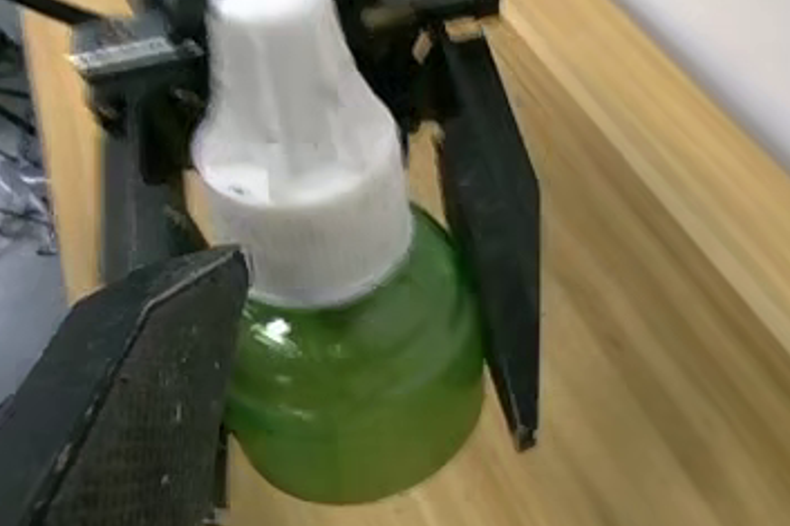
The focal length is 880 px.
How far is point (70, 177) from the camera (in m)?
0.364
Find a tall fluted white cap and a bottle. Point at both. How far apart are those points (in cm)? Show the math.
Tall fluted white cap: at (298, 166), depth ≈ 10.9 cm
Bottle: at (354, 392), depth ≈ 12.0 cm
Offset across the image ≈ 3.1 cm
Depth offset = 12.0 - 10.9 = 1.1 cm
Distance = √(offset across the image² + depth offset²) = √(3.1² + 1.1²) = 3.3 cm
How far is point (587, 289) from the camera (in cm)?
31.6
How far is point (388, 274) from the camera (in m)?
0.121
